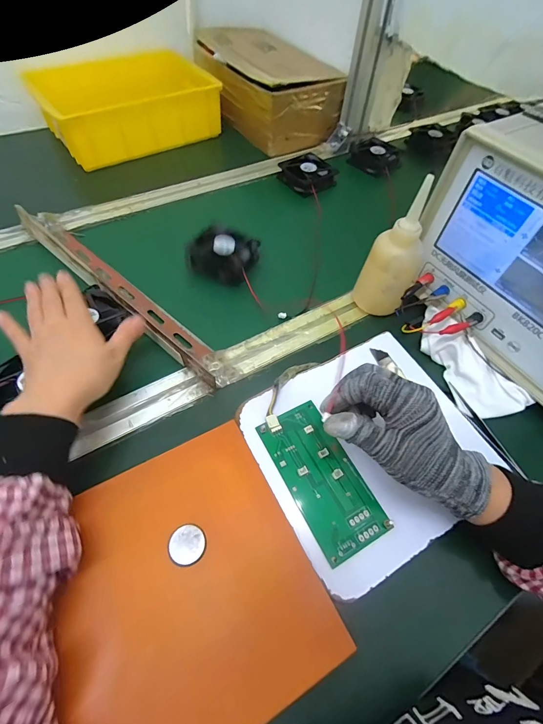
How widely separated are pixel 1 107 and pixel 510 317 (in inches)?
36.05

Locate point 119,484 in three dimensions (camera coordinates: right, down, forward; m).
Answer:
(-0.131, 0.106, 0.295)

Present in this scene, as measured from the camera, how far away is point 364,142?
2.200 ft

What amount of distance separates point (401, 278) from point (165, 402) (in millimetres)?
297

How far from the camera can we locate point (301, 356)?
0.400 meters

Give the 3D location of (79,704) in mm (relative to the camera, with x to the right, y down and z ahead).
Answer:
(-119, 212, 212)

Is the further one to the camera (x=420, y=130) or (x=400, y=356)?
(x=420, y=130)

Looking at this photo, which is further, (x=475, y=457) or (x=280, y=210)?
(x=280, y=210)

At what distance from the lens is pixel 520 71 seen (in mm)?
423

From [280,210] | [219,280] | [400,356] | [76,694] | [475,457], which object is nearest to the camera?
[76,694]

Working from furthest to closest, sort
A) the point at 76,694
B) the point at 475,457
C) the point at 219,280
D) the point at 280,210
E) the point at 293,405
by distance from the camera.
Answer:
the point at 280,210 > the point at 219,280 > the point at 293,405 > the point at 475,457 > the point at 76,694

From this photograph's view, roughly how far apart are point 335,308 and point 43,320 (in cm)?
33.0

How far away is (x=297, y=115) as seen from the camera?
605 millimetres

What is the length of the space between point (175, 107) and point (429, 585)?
0.784m

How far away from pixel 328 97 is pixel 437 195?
40.3 centimetres

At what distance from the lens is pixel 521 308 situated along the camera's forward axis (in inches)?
13.78

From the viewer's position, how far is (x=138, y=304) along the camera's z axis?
429 millimetres

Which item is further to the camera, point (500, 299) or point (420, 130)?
point (420, 130)

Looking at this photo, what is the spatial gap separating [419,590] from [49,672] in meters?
0.293

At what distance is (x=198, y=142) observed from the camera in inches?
26.11

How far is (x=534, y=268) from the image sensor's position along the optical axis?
324mm

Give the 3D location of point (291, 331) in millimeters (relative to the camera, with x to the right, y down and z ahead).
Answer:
(25, -37, 424)

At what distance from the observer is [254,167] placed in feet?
2.015
